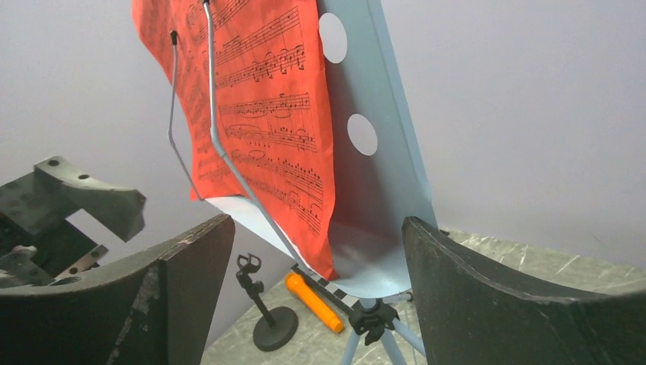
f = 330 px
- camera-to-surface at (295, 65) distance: 159 millimeters.
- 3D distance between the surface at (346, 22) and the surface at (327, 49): 17 millimeters.
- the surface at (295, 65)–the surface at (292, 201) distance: 80 millimeters.
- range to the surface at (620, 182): 528 millimeters.
